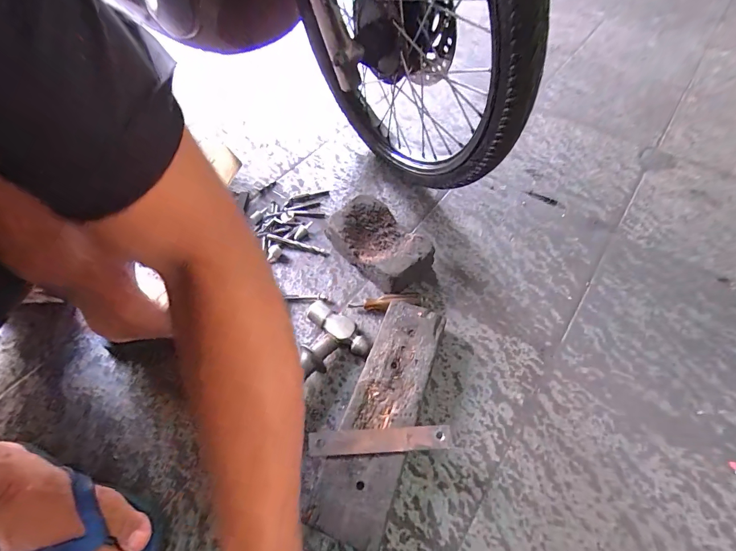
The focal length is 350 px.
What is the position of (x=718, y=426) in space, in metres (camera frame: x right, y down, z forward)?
(0.464, 0.200, 0.468)

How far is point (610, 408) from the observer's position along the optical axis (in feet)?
1.579

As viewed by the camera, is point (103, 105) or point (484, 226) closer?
point (103, 105)

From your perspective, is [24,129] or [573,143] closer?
[24,129]

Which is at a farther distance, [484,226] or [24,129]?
[484,226]

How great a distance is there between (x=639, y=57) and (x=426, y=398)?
1.139m

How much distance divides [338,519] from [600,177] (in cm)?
76.6

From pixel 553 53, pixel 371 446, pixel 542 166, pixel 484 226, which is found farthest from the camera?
pixel 553 53

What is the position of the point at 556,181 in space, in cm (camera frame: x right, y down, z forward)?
(38.4, -19.0, 71.9)

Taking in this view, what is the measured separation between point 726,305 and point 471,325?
0.409 m

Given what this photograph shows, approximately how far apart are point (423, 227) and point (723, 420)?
19.82 inches

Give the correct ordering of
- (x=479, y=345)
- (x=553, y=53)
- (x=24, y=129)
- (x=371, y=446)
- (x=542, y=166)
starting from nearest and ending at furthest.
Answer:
(x=24, y=129) < (x=371, y=446) < (x=479, y=345) < (x=542, y=166) < (x=553, y=53)

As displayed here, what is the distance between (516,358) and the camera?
1.708 ft

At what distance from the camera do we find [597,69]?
3.097 ft

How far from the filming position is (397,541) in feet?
1.331

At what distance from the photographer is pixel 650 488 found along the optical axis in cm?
43.2

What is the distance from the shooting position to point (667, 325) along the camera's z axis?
0.546m

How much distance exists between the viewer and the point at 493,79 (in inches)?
17.29

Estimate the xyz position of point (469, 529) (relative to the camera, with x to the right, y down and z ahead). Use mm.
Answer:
(118, 296, 412)

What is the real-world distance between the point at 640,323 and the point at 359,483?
483mm

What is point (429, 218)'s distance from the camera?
0.674 m

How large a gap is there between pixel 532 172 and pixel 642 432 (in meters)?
0.502

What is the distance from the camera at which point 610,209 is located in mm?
677
